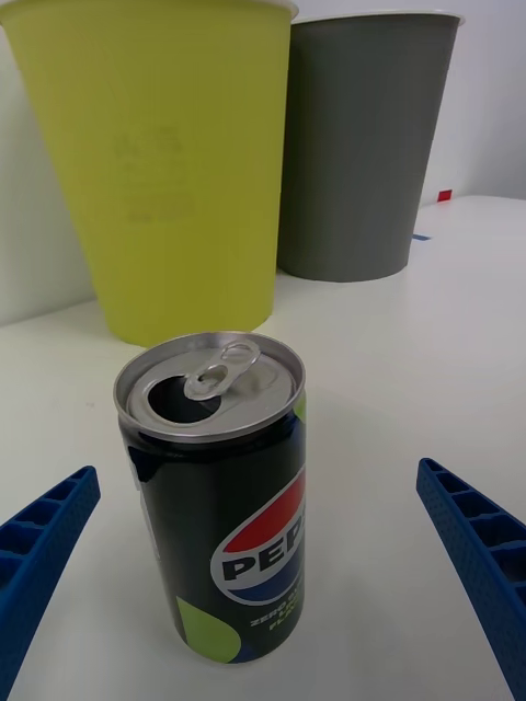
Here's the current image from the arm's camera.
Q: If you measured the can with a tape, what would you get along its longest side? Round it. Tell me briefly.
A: End to end, the can spans about 11 cm.
